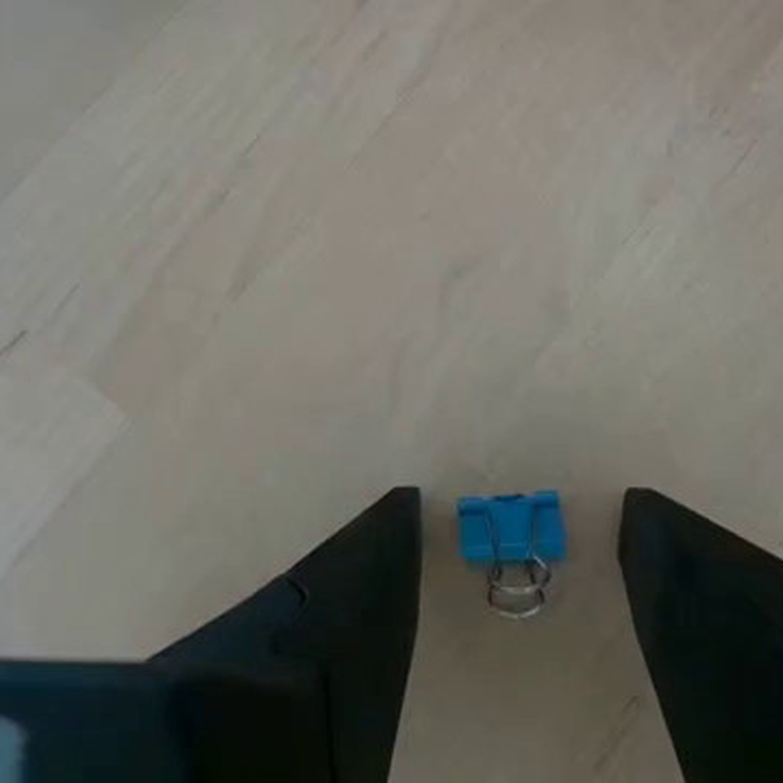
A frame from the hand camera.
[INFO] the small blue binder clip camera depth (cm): 10.0
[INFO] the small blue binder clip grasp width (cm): 1.4
